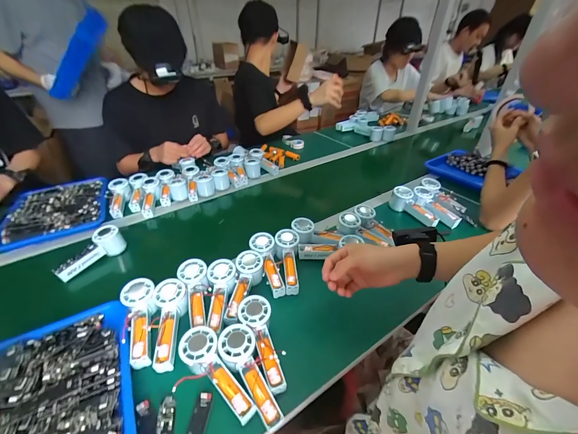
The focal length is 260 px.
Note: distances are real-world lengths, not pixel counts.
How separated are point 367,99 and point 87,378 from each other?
1933 millimetres

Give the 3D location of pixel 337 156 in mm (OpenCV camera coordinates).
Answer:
(213, -265, 1150)

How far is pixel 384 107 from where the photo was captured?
166.3 centimetres

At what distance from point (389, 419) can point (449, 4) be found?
1477 millimetres

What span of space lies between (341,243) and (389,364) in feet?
0.956

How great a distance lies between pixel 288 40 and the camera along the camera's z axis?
140.8cm

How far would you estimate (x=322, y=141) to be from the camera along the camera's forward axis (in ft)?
4.338

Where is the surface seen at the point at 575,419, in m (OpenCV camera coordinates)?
(0.154, 0.109, 0.141)

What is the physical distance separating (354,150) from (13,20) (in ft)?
4.418

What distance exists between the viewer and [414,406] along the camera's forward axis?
348 mm

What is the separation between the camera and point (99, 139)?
1343 mm

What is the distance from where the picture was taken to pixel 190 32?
2328 millimetres

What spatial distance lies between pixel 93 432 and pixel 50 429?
0.164ft

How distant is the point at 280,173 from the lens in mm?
1007

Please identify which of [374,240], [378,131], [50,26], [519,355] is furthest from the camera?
[378,131]

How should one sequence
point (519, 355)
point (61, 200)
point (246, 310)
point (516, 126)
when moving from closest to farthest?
point (519, 355), point (246, 310), point (516, 126), point (61, 200)

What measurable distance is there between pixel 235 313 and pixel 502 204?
0.715 meters

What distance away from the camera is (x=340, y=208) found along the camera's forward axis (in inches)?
65.89

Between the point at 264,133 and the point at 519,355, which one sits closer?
the point at 519,355

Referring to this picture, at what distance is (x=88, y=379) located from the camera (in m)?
0.388

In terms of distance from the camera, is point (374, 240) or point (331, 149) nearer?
point (374, 240)

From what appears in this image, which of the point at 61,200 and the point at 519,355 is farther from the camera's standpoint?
the point at 61,200

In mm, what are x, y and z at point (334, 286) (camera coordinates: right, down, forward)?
(75, 116, 437)
